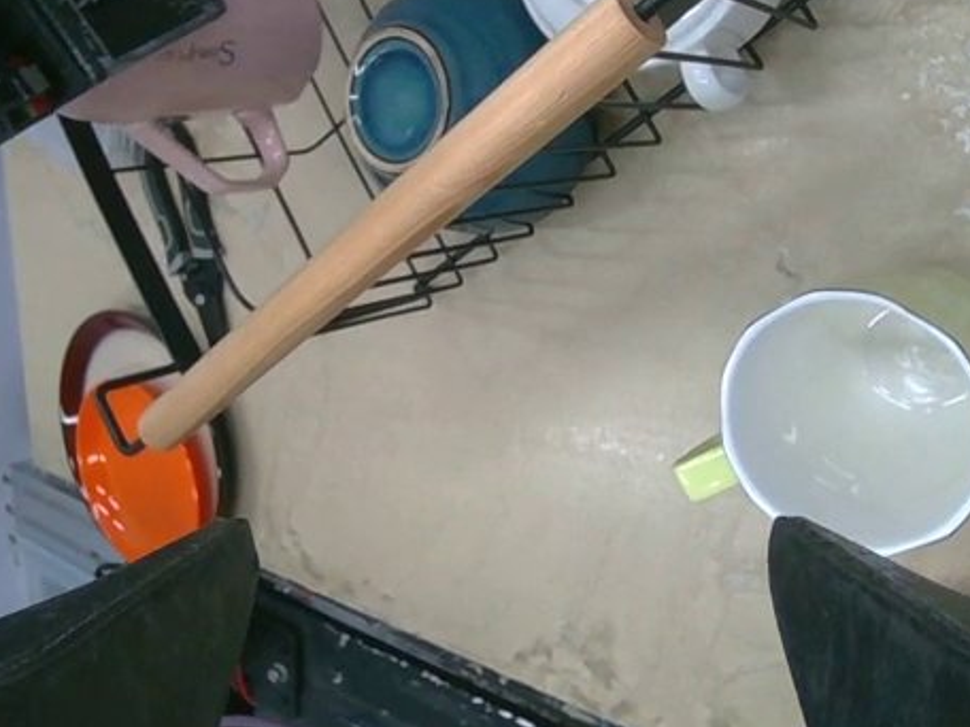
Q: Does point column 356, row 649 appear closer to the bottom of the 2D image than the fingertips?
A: Yes
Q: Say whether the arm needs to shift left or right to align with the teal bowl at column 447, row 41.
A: Left
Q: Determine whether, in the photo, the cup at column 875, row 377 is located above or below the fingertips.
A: Above
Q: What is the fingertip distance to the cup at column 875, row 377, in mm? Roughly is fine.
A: About 275mm
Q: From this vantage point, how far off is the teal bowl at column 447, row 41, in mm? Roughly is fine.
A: About 377mm
